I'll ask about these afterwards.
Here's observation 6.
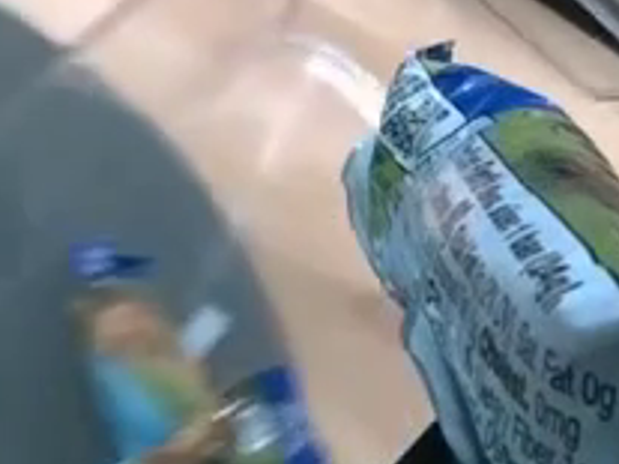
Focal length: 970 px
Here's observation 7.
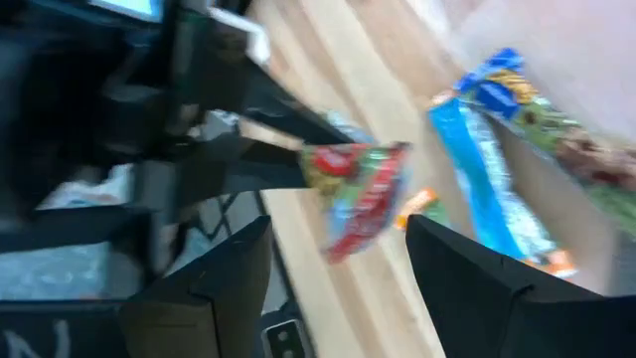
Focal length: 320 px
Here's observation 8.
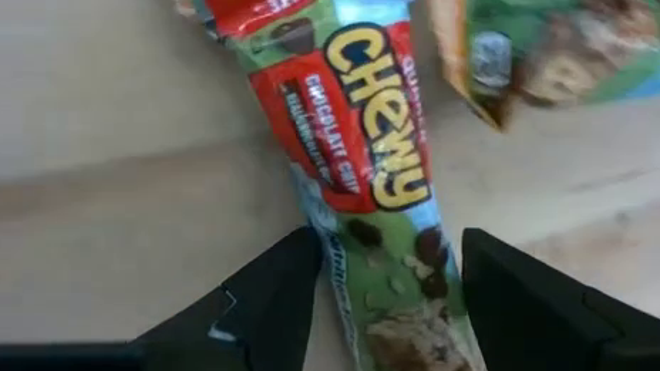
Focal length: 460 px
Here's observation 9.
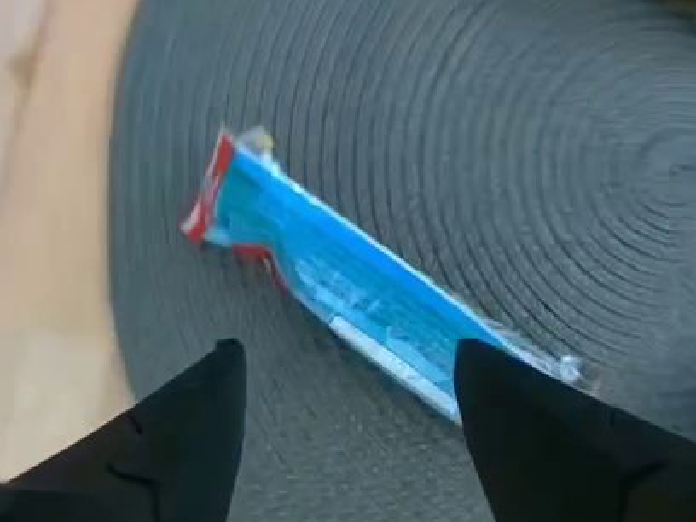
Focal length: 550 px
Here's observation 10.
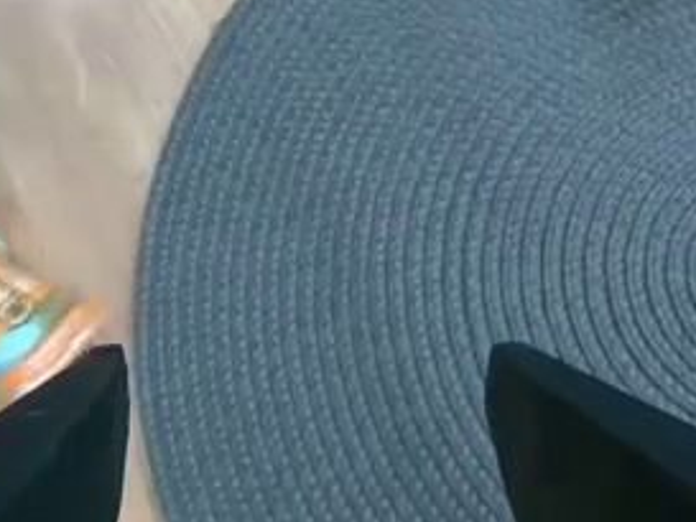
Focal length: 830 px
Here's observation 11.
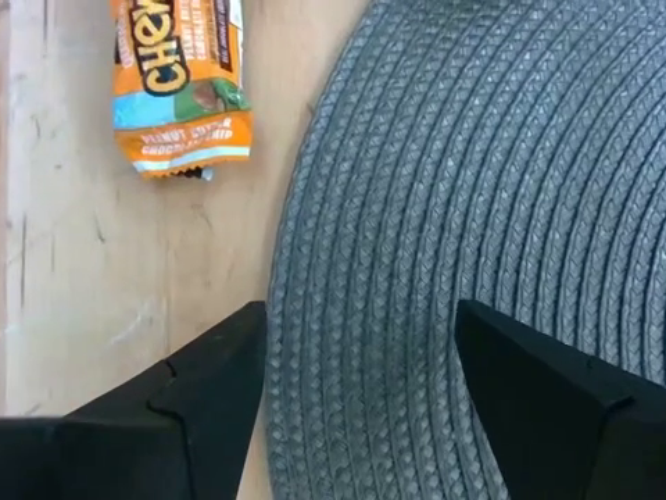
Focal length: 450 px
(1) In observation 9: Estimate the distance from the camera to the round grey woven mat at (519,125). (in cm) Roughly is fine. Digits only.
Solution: 19
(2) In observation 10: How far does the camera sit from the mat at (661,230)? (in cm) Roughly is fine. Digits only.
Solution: 24
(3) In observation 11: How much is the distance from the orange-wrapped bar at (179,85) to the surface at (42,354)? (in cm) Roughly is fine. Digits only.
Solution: 8
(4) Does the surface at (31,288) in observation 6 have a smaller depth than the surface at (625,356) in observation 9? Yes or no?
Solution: No.
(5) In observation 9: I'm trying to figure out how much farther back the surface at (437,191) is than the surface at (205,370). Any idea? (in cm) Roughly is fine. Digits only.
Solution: 9
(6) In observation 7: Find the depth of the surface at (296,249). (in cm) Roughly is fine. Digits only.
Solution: 37
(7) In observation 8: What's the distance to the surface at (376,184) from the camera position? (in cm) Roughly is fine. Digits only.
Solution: 9
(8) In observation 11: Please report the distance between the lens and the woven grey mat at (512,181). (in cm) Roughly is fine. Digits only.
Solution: 12
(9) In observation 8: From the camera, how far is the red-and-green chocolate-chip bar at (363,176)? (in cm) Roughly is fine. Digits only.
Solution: 9
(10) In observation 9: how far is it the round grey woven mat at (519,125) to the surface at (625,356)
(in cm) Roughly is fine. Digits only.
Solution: 8
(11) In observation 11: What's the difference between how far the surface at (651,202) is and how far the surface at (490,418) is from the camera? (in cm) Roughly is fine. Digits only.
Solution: 3
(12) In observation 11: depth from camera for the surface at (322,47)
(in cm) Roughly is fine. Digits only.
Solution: 13
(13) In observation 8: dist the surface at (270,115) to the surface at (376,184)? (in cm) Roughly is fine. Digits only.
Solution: 2
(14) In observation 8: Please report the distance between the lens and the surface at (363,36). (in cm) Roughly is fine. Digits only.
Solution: 8
